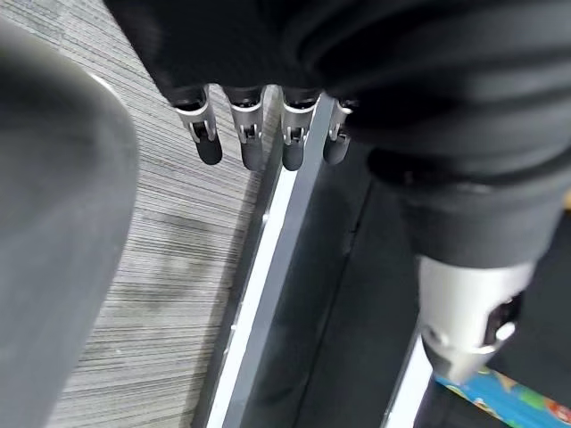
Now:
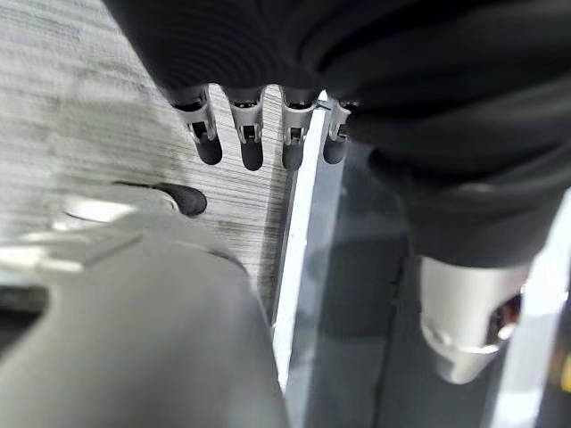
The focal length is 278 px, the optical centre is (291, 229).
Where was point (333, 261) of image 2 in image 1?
[313, 202]
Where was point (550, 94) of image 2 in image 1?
on the gripper
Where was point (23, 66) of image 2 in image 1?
out of view
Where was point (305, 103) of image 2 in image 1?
on the gripper
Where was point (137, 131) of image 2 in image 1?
hidden
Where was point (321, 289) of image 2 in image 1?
[300, 224]
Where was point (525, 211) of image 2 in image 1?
on the gripper
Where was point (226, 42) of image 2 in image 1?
on the gripper
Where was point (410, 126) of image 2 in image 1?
on the gripper
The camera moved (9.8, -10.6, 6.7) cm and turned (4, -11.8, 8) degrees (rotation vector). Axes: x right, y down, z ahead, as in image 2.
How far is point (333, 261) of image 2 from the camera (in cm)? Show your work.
In image 1: (313, 202)
Lens distortion: small
Corrected for the turn = (313, 202) rotated by (-4, 11.8, -8) degrees = (369, 214)
Disparity in y = 214 - 261 = -47 px
Pixels from centre = 214 - 229 = -15 px
Depth = (focal length * move down - pixels from centre * move ahead) / disparity = (278 * (-10.6) - (-15) * 6.7) / (-47) = (-2946.8 - (-100.5)) / (-47) = -2846.3 / (-47) = 60.6 cm
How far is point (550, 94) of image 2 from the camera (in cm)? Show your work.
In image 1: it moves with the camera, so can't triangulate
Estimated depth ≈ 4.1 cm
